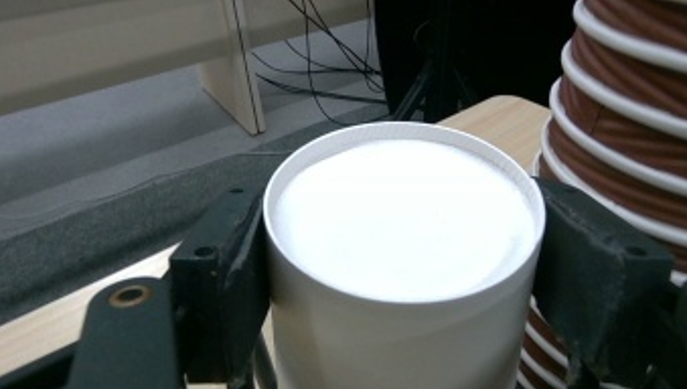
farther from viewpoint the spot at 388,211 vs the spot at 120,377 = the spot at 388,211
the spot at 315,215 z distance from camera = 89 mm
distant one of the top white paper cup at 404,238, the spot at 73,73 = the spot at 73,73
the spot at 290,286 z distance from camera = 82 mm
